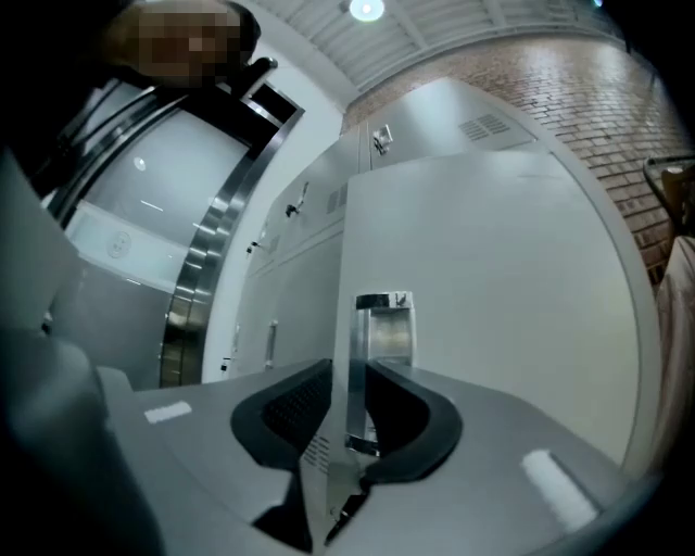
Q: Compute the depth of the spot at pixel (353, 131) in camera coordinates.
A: Around 43.0 cm.
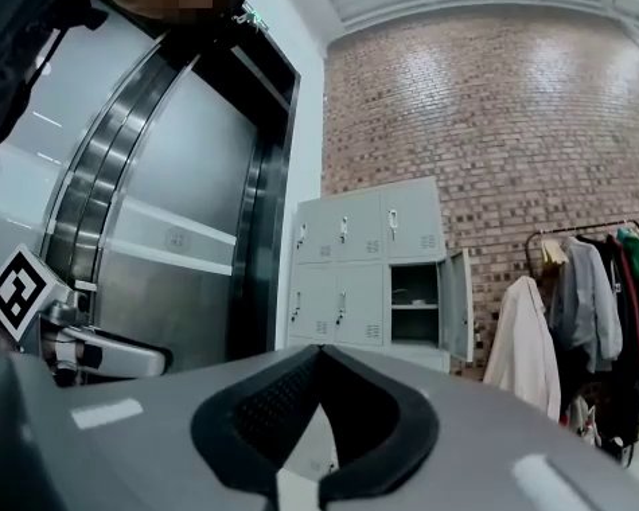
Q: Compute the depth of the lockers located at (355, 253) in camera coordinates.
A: Around 112.0 cm.
